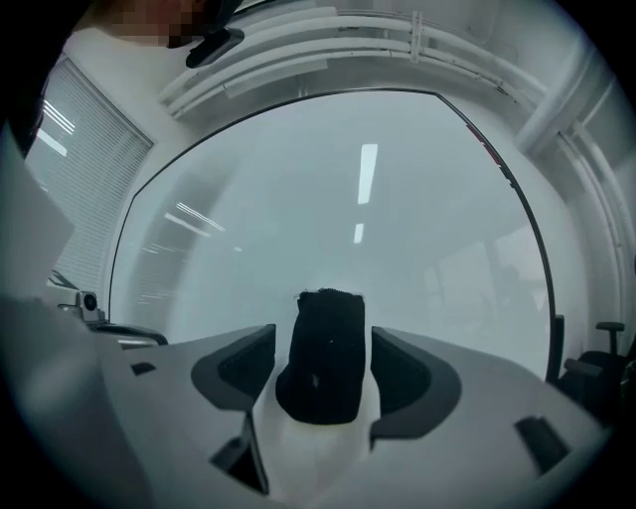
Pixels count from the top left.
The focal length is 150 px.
Depth of the point at (191,249) from the viewer? Answer in a sentence.
=> The camera is 21.0 cm from the point at (191,249).
From the point at (191,249), how far is the point at (315,250)? Answer in a sentence.
=> It's about 21.8 cm.
which one is more distant the point at (435,204) or the point at (201,228)
Answer in a sentence.
=> That's the point at (201,228).
